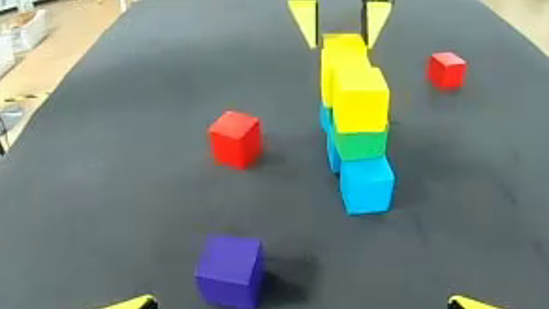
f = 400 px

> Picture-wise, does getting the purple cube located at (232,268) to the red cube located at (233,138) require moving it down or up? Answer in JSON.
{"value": "up"}
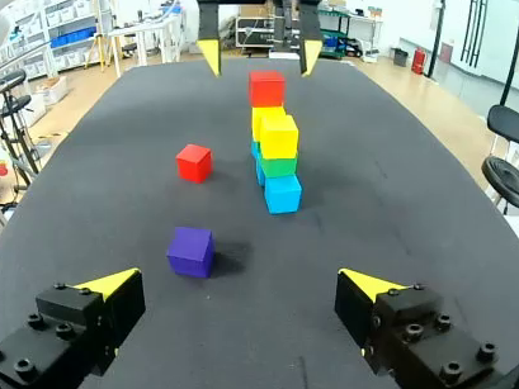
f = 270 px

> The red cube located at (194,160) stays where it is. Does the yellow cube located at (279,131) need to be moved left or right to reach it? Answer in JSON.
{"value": "left"}
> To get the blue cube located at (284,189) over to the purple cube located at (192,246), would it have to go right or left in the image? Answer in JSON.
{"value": "left"}
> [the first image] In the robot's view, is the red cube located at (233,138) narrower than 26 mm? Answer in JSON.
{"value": false}
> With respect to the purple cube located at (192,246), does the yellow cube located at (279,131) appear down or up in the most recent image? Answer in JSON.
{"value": "up"}
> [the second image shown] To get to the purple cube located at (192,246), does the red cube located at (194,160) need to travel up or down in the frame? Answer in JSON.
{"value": "down"}
